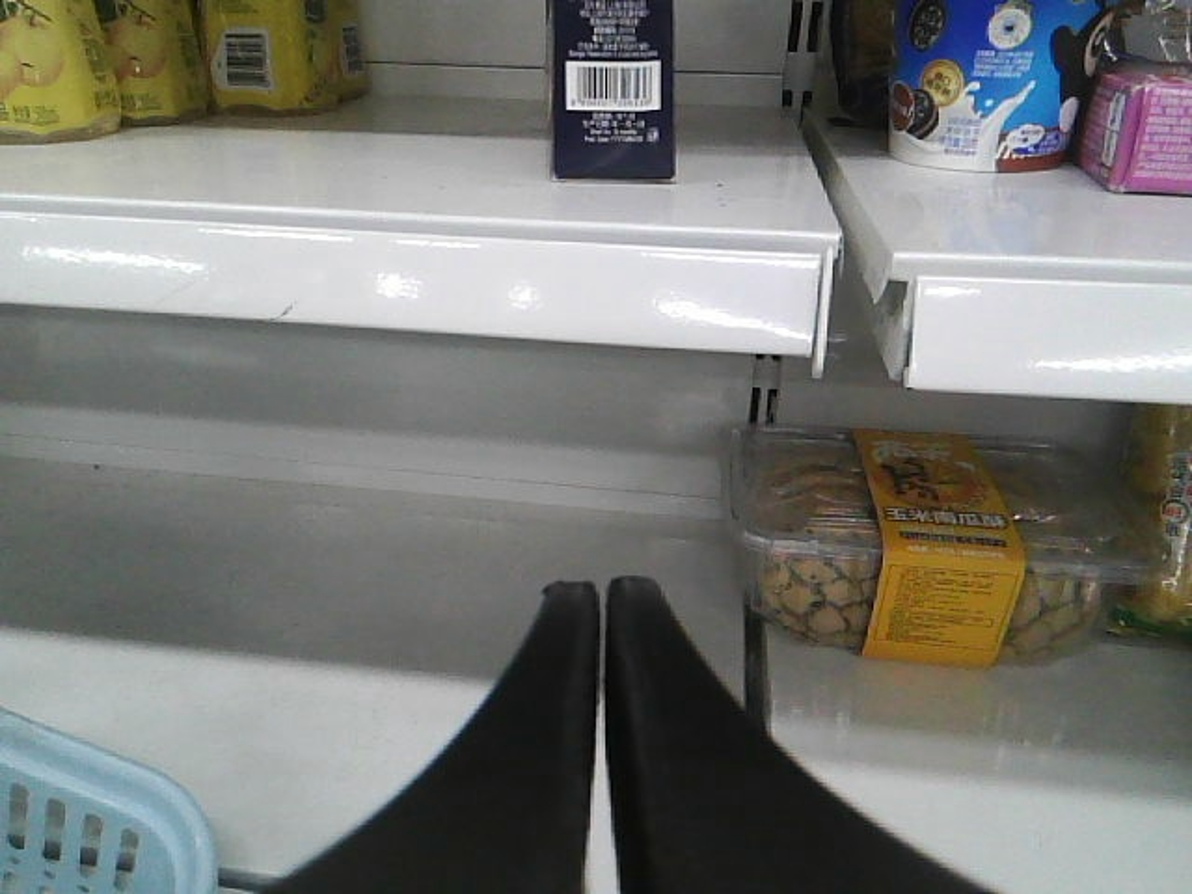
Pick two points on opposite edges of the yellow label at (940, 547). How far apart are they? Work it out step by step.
Real size ≈ 7.3 cm
Edge pixels: (883, 549), (1021, 545)
Apparent size = sqrt((1021 - 883)^2 + (549 - 545)^2) = 138 px
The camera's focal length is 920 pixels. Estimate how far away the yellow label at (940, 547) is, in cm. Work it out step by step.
Depth = focal length * real size / apparent size = 920 * 7.3 / 138 = 48.7 cm
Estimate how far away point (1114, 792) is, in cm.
46.1
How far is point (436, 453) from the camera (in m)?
0.710
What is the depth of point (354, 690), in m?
0.526
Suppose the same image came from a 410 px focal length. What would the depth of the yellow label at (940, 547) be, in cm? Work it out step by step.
Depth = focal length * real size / apparent size = 410 * 7.3 / 138 = 21.7 cm
